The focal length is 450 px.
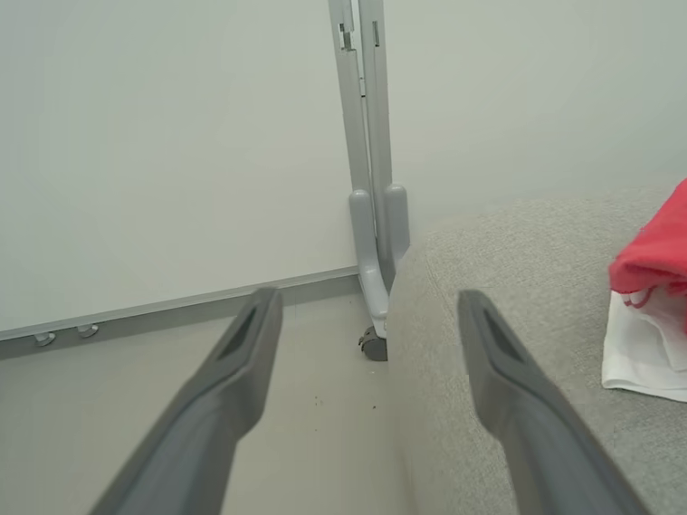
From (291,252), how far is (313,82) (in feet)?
1.002

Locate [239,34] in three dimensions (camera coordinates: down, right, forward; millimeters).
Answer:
(-324, -152, 650)

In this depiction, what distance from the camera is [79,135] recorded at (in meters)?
0.684

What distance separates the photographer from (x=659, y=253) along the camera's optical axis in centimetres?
20.6

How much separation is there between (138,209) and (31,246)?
19.8 cm

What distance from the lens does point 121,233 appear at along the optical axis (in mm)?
774

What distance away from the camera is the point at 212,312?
925 millimetres

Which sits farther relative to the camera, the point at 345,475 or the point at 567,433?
the point at 345,475

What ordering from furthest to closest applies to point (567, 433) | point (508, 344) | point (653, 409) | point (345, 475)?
point (345, 475)
point (653, 409)
point (508, 344)
point (567, 433)

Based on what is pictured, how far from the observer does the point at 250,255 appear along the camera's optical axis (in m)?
0.834

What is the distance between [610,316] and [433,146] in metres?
0.545

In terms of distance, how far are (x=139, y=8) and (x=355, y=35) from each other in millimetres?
306

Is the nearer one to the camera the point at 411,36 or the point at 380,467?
the point at 380,467

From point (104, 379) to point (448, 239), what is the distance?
696mm

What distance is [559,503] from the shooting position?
6.1 centimetres

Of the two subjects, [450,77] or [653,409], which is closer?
[653,409]

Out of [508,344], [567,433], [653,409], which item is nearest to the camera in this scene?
[567,433]

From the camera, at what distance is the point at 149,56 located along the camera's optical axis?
2.117 feet

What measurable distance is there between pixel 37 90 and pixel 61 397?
1.684 feet

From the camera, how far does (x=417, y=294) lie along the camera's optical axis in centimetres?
40.8

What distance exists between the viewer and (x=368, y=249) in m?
0.840

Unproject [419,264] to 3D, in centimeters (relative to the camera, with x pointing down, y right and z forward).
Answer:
(0.7, 7.4, 43.1)

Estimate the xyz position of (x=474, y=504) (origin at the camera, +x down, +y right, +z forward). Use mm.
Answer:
(148, 79, 260)
